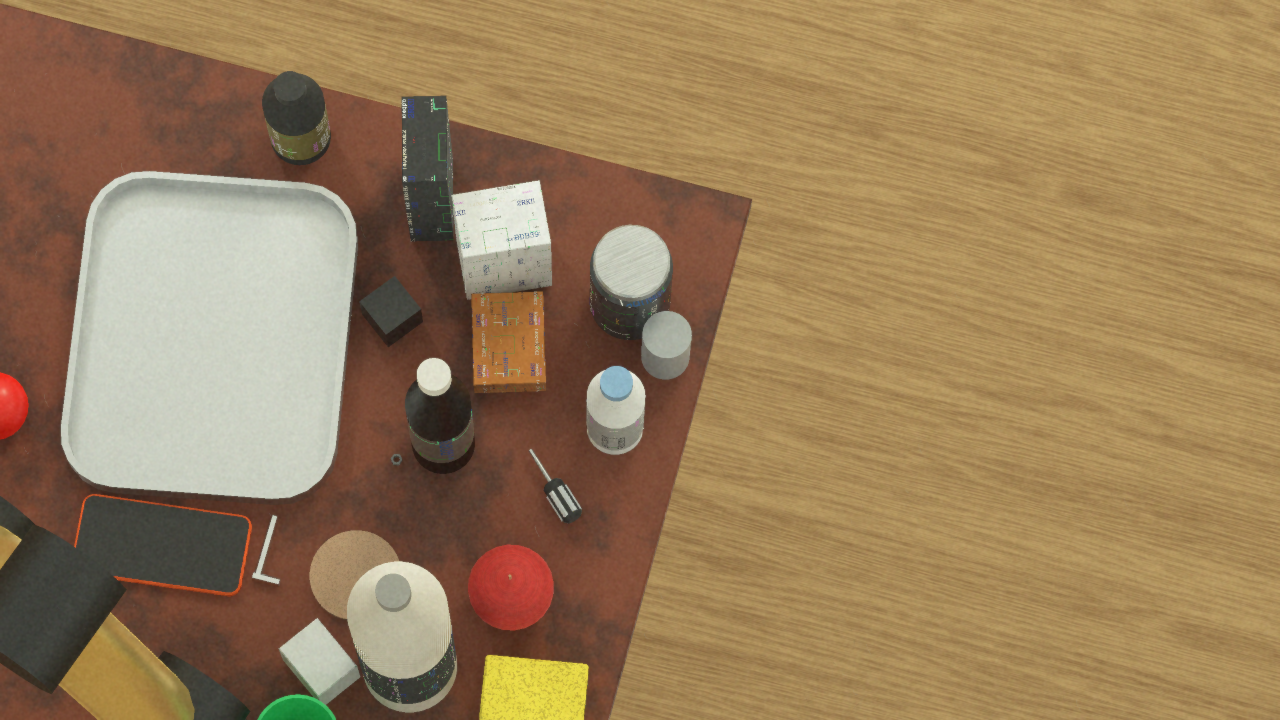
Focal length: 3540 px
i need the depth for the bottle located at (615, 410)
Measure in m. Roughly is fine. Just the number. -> 3.2
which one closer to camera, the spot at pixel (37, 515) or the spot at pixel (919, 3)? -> spot at pixel (37, 515)
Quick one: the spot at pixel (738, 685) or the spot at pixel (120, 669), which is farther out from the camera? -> spot at pixel (738, 685)
